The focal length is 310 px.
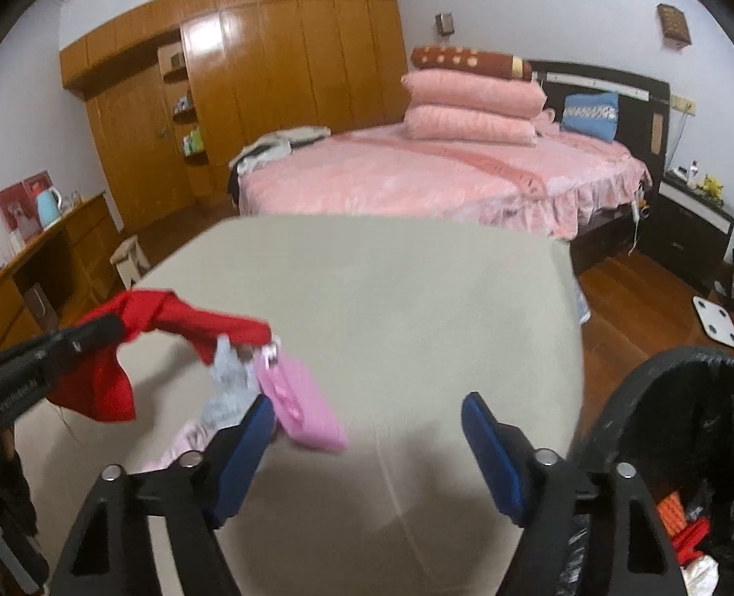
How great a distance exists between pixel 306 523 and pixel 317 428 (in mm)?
54

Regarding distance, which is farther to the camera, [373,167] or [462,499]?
[373,167]

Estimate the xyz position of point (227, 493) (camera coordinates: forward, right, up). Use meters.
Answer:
(0.062, -0.037, -0.051)

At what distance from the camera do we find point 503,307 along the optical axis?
24.3cm

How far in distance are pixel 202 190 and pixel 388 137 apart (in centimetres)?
232.4

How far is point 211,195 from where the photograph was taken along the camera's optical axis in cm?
275.4

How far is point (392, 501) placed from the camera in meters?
0.13

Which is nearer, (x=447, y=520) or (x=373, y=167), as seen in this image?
(x=447, y=520)

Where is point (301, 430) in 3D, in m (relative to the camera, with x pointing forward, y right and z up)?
(0.145, -0.034, -0.069)

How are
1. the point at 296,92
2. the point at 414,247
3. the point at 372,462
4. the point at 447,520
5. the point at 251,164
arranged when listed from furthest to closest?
the point at 296,92
the point at 251,164
the point at 414,247
the point at 372,462
the point at 447,520

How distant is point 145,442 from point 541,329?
325 millimetres

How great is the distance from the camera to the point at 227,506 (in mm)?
59

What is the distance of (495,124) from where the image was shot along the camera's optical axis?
1059mm

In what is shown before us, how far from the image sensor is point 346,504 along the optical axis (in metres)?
0.13

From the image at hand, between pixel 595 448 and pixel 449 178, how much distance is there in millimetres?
738

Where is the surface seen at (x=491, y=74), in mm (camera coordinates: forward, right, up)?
(946, 518, 957)

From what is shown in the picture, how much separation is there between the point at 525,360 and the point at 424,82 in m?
1.31

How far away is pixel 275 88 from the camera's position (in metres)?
2.41

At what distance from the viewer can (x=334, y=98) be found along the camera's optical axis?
271.9cm

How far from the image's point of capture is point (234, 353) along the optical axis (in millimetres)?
187

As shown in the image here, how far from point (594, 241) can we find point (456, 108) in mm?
802

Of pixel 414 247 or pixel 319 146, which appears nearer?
pixel 414 247

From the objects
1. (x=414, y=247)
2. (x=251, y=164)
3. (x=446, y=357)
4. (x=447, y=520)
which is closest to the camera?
(x=447, y=520)
